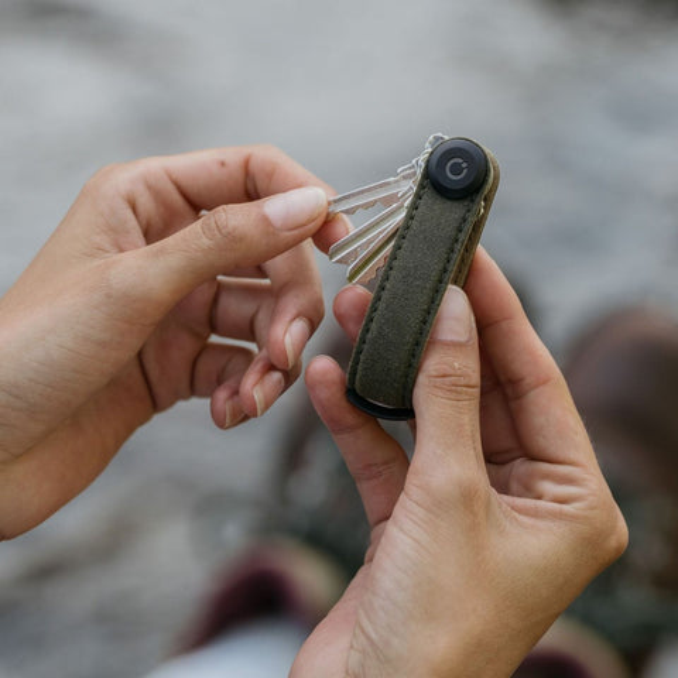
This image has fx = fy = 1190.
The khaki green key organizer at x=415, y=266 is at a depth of 37.0 centimetres.
